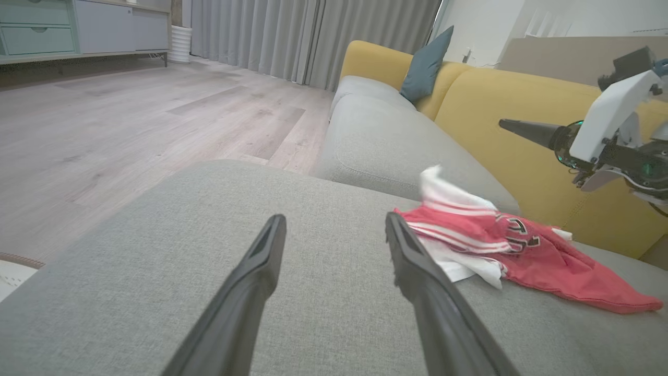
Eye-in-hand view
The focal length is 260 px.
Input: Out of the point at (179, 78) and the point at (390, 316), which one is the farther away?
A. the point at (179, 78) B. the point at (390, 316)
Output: A
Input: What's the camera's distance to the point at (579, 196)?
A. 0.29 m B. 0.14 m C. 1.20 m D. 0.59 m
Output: D
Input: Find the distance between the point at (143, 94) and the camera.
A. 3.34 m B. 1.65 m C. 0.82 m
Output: B
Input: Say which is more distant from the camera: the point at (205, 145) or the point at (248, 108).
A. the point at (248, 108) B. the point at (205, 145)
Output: A
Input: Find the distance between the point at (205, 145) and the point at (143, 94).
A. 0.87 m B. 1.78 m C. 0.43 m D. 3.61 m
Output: A
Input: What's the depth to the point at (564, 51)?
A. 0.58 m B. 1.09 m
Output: B
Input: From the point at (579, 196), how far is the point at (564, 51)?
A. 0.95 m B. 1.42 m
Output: A
